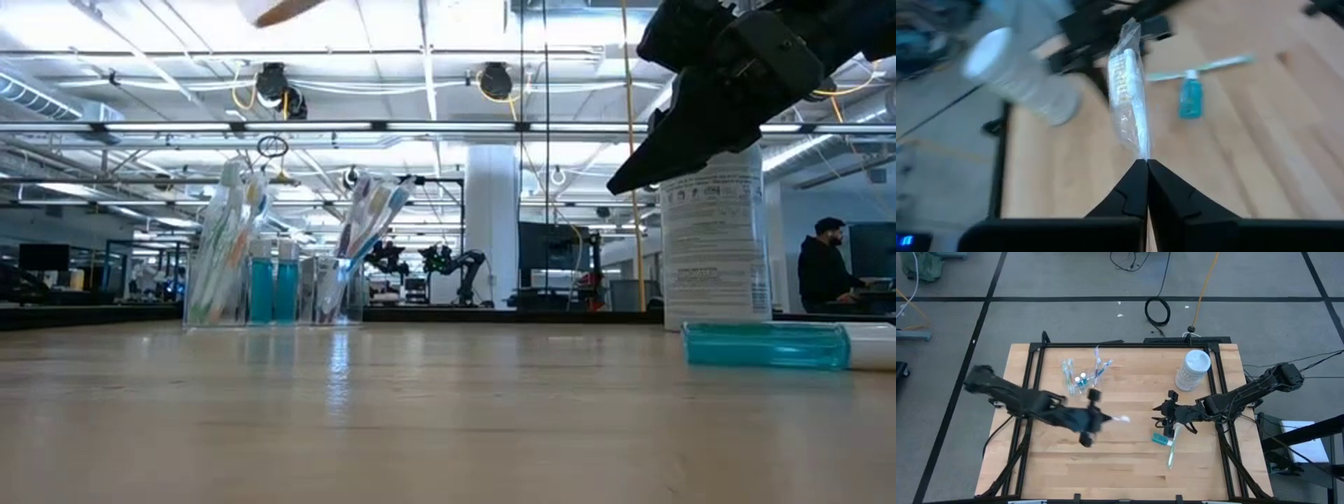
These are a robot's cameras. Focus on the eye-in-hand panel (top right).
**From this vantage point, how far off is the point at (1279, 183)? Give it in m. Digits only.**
0.30

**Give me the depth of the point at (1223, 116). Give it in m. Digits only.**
0.38

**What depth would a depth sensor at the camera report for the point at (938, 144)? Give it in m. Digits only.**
2.73

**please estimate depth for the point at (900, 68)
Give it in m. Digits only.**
3.75

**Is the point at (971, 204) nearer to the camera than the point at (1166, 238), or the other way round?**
point at (1166, 238)

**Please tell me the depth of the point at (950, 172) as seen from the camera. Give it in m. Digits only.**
2.35

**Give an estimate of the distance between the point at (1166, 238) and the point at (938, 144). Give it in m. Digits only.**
3.39

